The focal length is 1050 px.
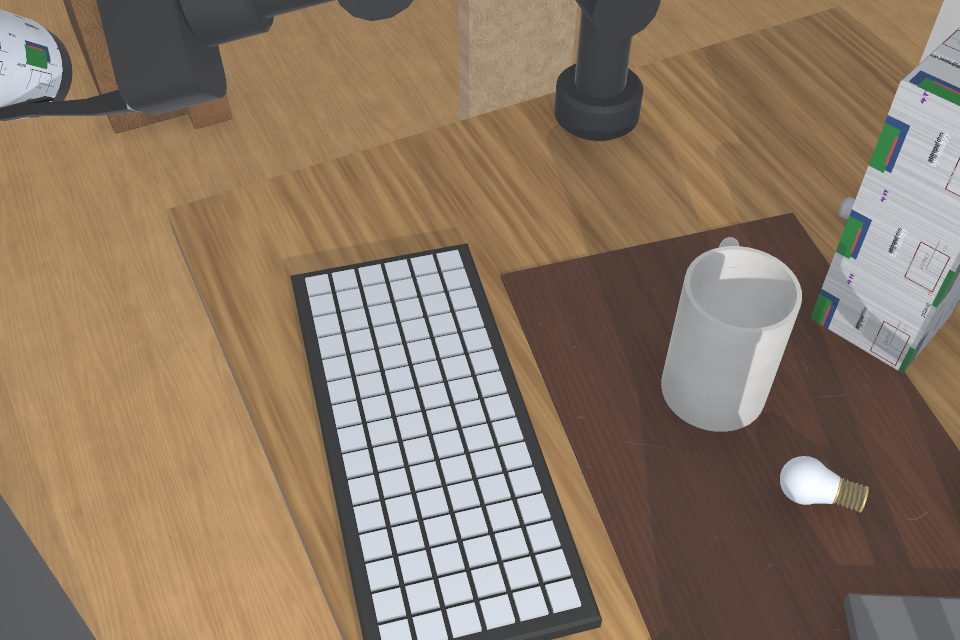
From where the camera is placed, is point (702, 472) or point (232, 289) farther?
point (232, 289)

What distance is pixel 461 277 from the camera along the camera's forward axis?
73.7 cm

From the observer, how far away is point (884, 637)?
0.567 m

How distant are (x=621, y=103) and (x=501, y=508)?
37.3cm

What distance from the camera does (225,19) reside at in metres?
0.623

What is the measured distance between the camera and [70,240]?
1760 millimetres

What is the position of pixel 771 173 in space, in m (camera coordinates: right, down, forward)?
(0.233, -0.117, 0.836)

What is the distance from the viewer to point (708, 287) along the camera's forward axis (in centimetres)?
66.2

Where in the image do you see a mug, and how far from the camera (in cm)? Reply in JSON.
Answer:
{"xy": [719, 355], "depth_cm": 61.7}

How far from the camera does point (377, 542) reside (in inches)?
23.72

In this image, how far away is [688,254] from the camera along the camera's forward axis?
0.774 meters

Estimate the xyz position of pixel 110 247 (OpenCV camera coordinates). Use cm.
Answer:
(-61.8, -12.1, 175.0)

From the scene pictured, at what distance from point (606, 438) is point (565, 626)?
0.446ft

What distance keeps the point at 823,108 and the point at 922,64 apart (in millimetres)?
307

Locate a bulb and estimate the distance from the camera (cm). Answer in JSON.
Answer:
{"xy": [819, 485], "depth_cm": 61.8}

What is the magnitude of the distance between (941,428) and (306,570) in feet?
2.984

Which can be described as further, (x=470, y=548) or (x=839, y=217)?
(x=839, y=217)

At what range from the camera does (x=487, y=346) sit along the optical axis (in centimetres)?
69.7

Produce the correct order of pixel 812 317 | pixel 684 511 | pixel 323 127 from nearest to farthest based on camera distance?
pixel 684 511
pixel 812 317
pixel 323 127
